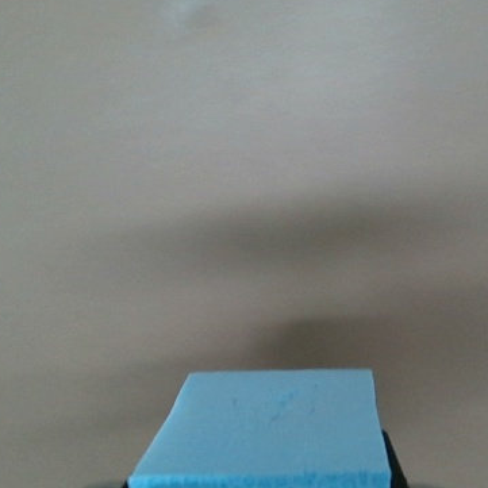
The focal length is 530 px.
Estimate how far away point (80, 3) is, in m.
0.225
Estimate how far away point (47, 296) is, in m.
0.256
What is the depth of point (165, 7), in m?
0.225
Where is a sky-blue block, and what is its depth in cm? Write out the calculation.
Location: (264, 476)
Endpoints: (134, 471), (389, 471)
Apparent span = 389 - 134 = 255 px
Real span ≈ 5.9 cm
Depth = focal length · real span / apparent span = 530 · 5.9 / 255 = 12.3 cm
